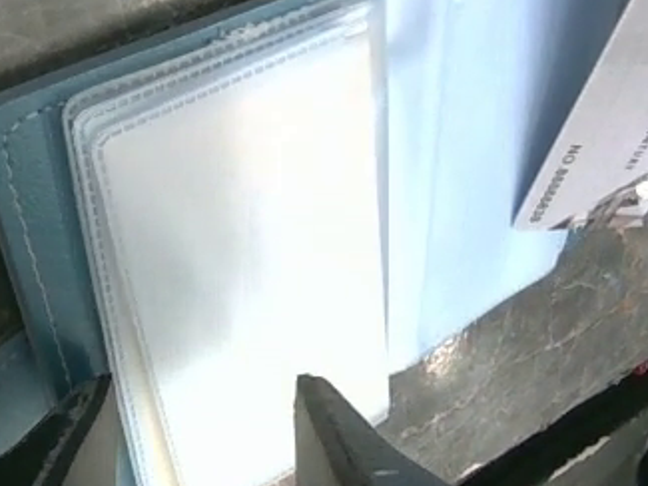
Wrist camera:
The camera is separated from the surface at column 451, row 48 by 16.4 cm.
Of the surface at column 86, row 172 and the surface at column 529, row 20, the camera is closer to the surface at column 86, row 172.
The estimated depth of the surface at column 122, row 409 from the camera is 14.7 cm.
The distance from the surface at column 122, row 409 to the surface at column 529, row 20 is 10.8 cm.
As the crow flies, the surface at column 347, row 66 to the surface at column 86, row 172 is 5.1 cm.
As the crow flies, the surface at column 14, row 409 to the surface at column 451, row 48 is 10.0 cm.
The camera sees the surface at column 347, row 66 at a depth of 14.9 cm.
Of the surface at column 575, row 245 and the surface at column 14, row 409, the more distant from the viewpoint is the surface at column 575, row 245.
